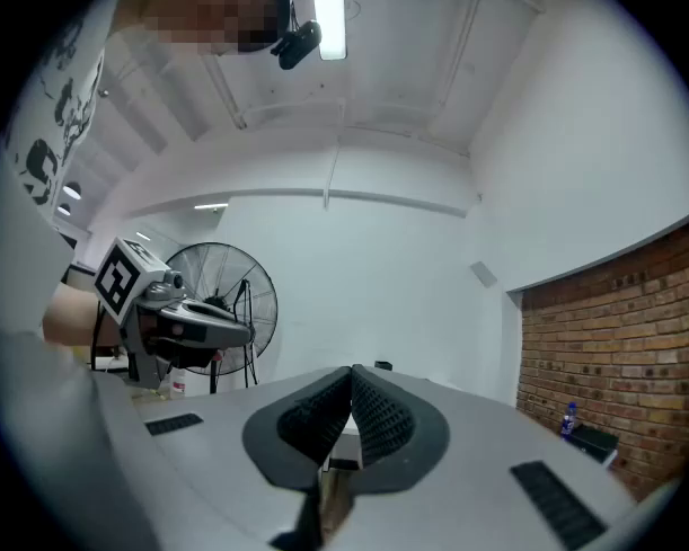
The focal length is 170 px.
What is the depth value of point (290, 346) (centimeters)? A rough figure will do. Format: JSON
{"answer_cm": 117}
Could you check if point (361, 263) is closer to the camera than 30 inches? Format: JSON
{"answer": false}
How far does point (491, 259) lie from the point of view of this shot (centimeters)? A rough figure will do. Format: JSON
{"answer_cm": 110}
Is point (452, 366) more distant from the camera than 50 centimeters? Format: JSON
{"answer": true}
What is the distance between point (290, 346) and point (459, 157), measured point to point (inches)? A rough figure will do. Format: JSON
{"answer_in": 105}
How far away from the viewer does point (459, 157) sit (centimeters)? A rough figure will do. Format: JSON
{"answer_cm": 157}
